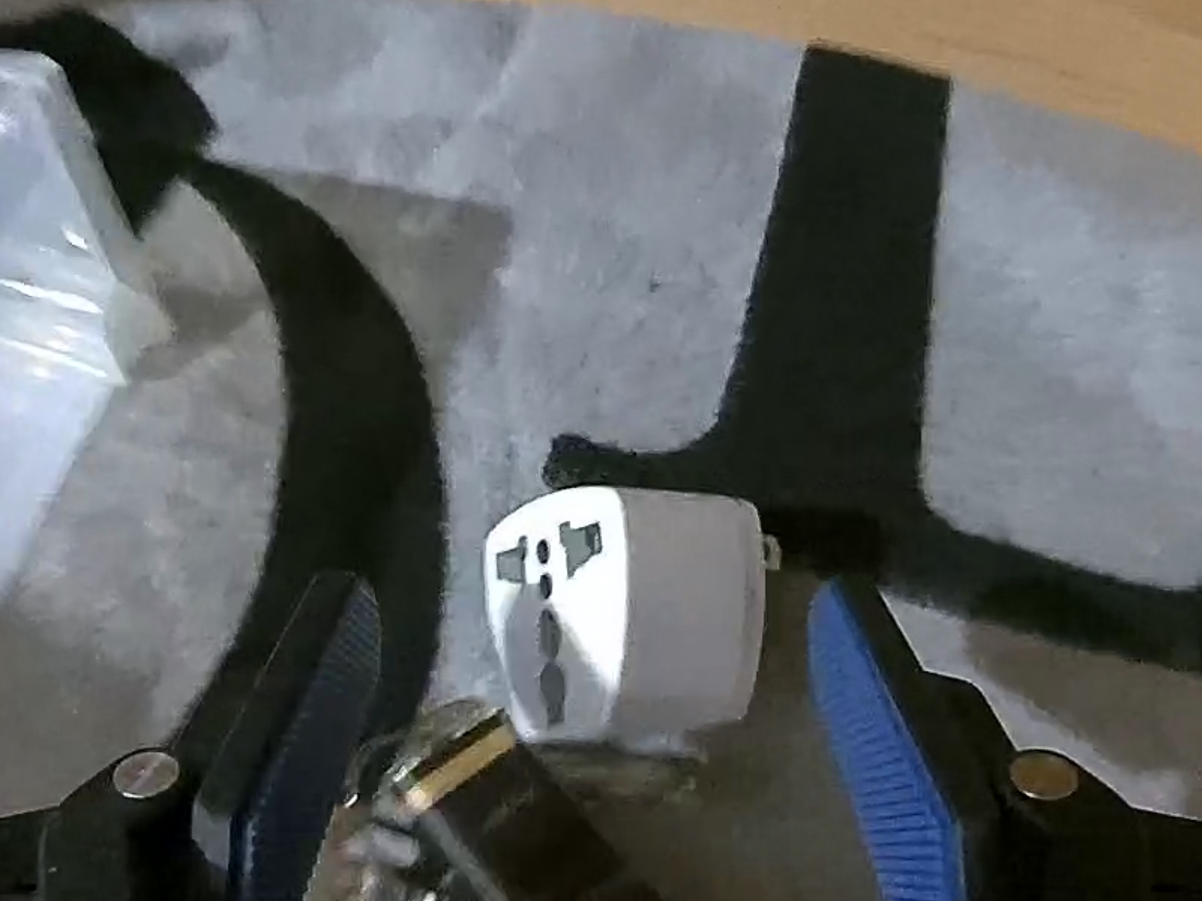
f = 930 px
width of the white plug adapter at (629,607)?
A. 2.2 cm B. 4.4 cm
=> B
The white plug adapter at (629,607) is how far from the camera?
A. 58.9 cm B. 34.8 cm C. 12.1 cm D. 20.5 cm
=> C
